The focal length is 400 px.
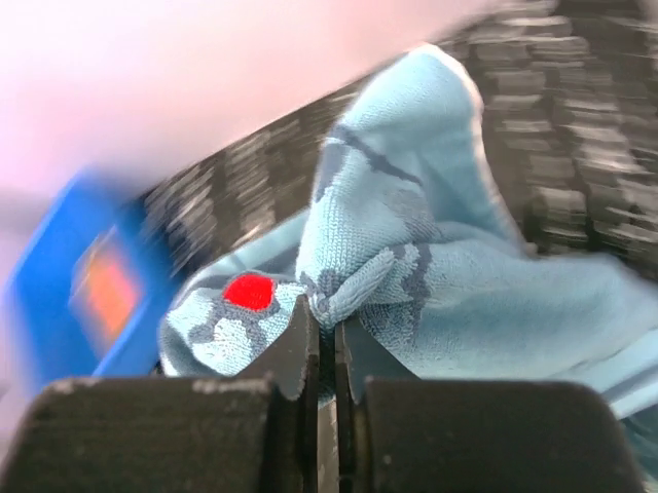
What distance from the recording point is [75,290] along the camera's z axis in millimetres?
888

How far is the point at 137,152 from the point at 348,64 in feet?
1.434

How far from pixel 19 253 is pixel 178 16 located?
66.1 cm

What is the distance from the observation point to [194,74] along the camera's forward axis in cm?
58.7

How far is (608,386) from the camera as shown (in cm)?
33.3

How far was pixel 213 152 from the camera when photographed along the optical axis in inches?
30.78

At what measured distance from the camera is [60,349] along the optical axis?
2.460 feet

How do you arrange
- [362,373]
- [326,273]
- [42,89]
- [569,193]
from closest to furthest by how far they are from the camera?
[362,373], [326,273], [569,193], [42,89]

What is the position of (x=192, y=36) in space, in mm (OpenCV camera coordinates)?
(-184, -281, 523)

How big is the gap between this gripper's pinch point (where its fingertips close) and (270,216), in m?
0.534

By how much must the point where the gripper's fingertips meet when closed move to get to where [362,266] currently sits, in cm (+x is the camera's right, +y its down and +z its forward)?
(1.1, -1.4, -1.7)

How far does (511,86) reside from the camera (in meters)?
0.504

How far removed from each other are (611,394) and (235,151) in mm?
659

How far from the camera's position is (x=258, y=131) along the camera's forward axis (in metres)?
0.727

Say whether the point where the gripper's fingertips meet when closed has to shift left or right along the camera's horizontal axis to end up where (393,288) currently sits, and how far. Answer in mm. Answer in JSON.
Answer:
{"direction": "right", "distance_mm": 23}

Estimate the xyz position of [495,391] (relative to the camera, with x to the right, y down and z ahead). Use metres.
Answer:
(0.013, 0.012, 0.033)

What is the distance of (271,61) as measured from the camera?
58.0 cm

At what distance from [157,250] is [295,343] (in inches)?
28.15

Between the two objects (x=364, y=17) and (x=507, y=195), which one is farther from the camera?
(x=364, y=17)

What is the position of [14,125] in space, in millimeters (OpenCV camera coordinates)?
(-520, -205, 650)

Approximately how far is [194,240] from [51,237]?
1.065 ft

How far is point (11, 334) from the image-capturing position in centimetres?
79.7

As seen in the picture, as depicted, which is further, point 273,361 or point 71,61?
point 71,61

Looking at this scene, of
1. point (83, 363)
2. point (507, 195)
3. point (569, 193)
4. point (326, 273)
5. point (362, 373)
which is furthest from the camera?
point (83, 363)

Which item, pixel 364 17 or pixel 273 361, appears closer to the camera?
pixel 273 361

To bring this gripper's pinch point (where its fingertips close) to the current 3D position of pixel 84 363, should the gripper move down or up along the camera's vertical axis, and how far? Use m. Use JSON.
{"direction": "down", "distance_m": 0.194}

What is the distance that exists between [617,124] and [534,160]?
0.288 feet
